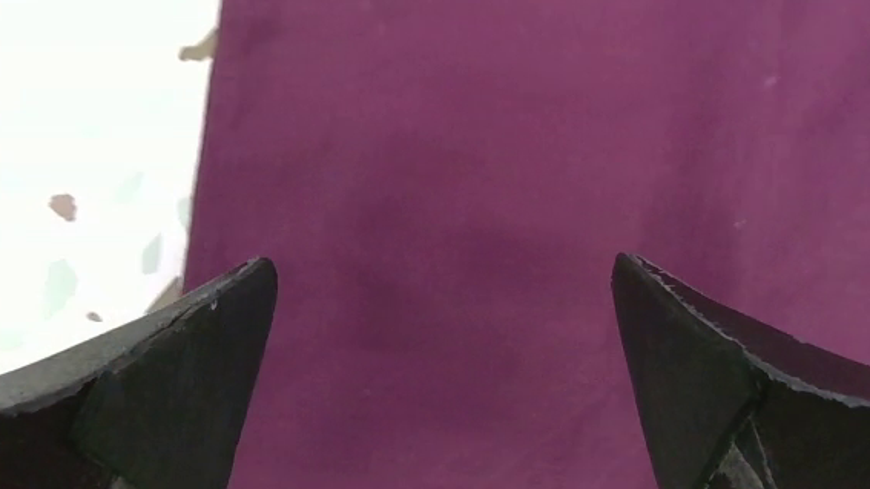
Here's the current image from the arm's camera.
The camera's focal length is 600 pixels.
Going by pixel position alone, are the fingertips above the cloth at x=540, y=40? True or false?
False.
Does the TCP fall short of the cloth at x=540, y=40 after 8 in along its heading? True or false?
False.
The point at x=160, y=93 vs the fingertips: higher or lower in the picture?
Higher.
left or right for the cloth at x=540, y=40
Right.
